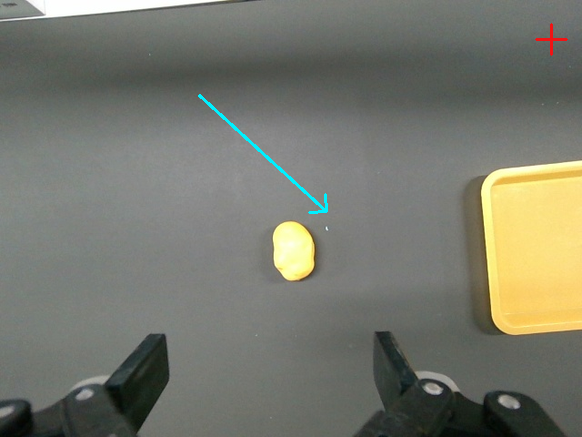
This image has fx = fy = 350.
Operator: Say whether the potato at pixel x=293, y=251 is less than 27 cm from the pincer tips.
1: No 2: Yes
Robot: 1
